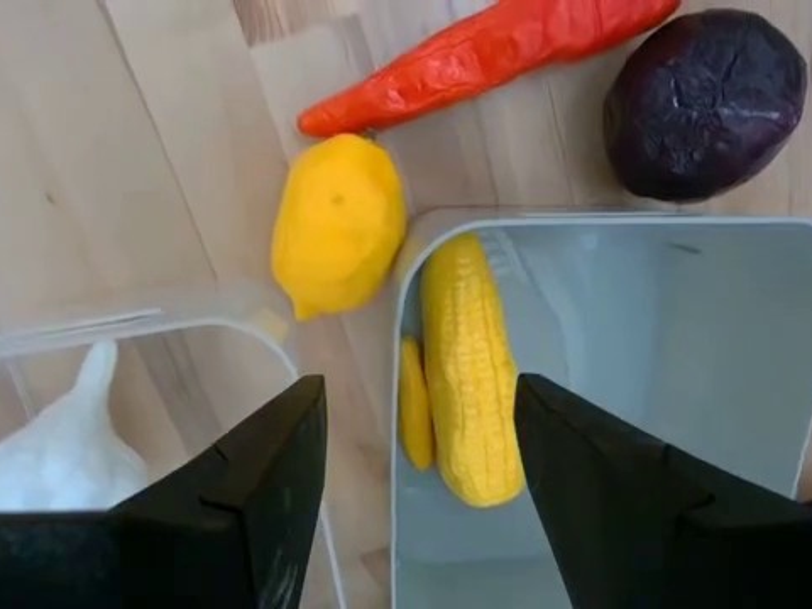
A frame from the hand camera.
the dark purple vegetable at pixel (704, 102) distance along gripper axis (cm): 9.0
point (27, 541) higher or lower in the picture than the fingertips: lower
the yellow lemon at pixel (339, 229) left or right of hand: left
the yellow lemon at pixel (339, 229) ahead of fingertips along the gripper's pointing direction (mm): 85
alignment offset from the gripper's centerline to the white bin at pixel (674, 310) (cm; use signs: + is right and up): (12.1, -2.8)
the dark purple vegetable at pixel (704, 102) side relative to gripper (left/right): right
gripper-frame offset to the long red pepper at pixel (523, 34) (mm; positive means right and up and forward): (41, 78, 109)
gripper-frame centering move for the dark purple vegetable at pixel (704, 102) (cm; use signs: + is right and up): (9.7, 5.7)
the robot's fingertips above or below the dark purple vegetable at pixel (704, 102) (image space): below
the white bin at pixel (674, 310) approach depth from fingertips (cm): 12.5
